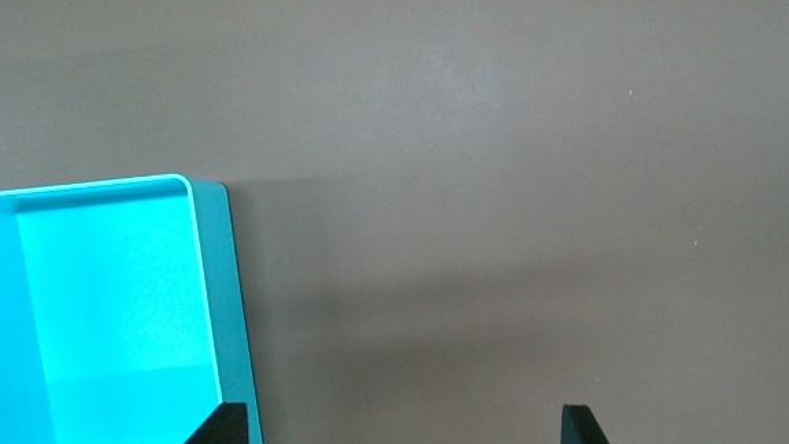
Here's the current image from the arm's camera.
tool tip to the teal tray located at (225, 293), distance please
Approx. 0.392 meters
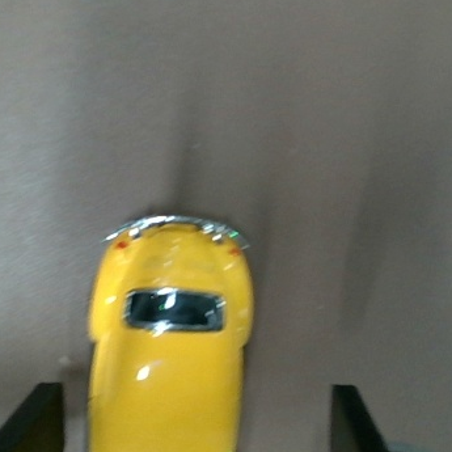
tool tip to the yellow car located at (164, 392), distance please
Approx. 0.042 meters
